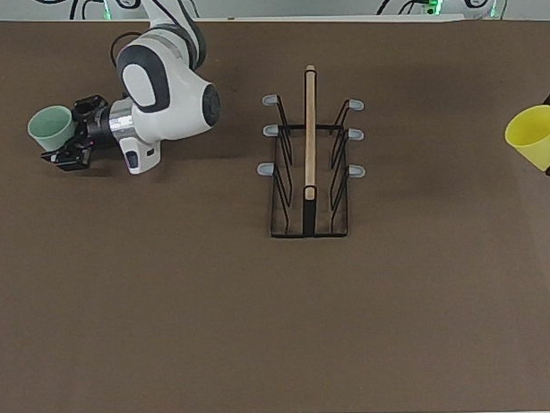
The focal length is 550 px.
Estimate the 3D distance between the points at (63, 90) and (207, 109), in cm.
41.8
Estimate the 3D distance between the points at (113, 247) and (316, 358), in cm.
38.2
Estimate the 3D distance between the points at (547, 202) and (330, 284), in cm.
42.2
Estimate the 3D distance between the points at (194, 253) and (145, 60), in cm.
33.1
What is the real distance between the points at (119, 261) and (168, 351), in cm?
17.5
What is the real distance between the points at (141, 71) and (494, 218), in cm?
64.5
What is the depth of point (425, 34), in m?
1.23
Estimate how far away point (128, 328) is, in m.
0.85
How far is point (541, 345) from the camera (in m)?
0.84
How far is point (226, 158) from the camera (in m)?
1.03
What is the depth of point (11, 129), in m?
1.05
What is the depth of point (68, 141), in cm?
96.5
